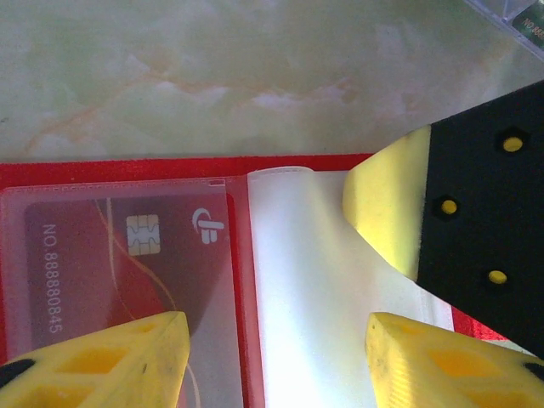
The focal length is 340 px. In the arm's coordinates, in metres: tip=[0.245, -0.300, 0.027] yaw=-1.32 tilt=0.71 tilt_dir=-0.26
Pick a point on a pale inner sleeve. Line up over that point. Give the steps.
Pale inner sleeve: at (314, 289)
Spot straight below the gripper: (268, 304)
Error right in the picture ≈ 0.015 m
Error up in the picture ≈ 0.005 m
Picture right, in the arm's axes = (cos(yaw), sin(yaw)) = (cos(-1.32), sin(-1.32)) = (0.248, -0.969)
Picture up, in the arm's axes = (-sin(yaw), cos(yaw)) = (0.969, 0.248)
Move = error right × picture right + error up × picture up = 0.015 × (0.248, -0.969) + 0.005 × (0.969, 0.248) = (0.009, -0.013) m
Goal = tip + move = (0.245, -0.300) + (0.009, -0.013) = (0.254, -0.313) m
Length of the move = √(0.009² + (-0.013)²) = 0.016 m
Lined up before moving (within 0.02 m)? 0.016 < 0.02, so yes
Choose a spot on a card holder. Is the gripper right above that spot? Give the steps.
Card holder: at (127, 170)
Spot straight below the gripper: (268, 304)
Error right in the picture ≈ -0.041 m
Error up in the picture ≈ 0.040 m
Picture right, in the arm's axes = (cos(yaw), sin(yaw)) = (cos(-1.32), sin(-1.32)) = (0.248, -0.969)
Picture up, in the arm's axes = (-sin(yaw), cos(yaw)) = (0.969, 0.248)
Move = error right × picture right + error up × picture up = -0.041 × (0.248, -0.969) + 0.040 × (0.969, 0.248) = (0.029, 0.050) m
Goal = tip + move = (0.245, -0.300) + (0.029, 0.050) = (0.274, -0.250) m
Length of the move = √(0.029² + 0.050²) = 0.058 m
Lined up (within 0.02 m)? 0.058 ≥ 0.02, so no
